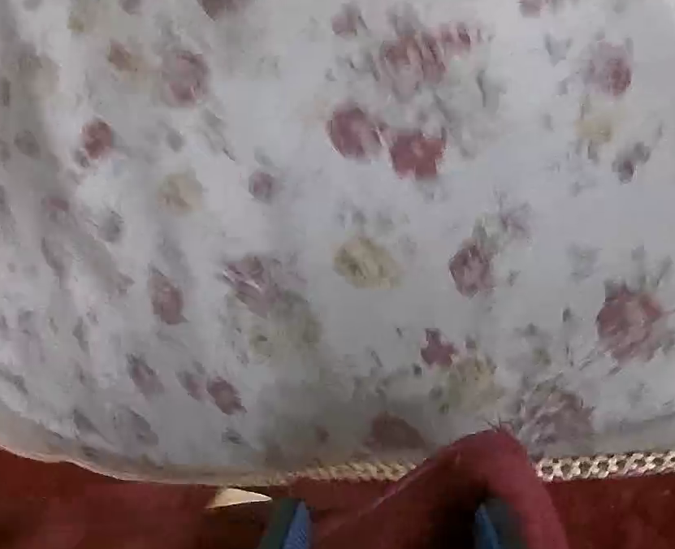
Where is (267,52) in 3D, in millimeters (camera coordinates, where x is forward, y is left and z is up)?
(212, 33, 103)

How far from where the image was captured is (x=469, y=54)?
17.6 centimetres

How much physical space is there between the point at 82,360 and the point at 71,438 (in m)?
0.104

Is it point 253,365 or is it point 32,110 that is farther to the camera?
point 32,110

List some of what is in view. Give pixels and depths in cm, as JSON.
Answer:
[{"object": "floral pillow", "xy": [479, 147], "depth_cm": 17.4}]

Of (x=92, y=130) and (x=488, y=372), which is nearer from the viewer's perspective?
(x=488, y=372)

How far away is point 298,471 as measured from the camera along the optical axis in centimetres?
25.2

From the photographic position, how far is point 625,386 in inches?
6.21

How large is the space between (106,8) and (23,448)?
440mm

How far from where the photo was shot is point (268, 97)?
0.215m

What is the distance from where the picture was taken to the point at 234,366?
0.804ft

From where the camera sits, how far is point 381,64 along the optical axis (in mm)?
192

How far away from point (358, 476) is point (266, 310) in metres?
0.091

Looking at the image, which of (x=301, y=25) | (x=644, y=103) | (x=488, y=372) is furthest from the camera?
(x=301, y=25)

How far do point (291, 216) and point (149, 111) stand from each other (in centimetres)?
10.8

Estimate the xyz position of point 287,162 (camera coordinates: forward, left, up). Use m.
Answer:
(0.213, 0.022, 0.049)

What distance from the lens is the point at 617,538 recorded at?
0.148 m

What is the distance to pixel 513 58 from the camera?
16.8cm
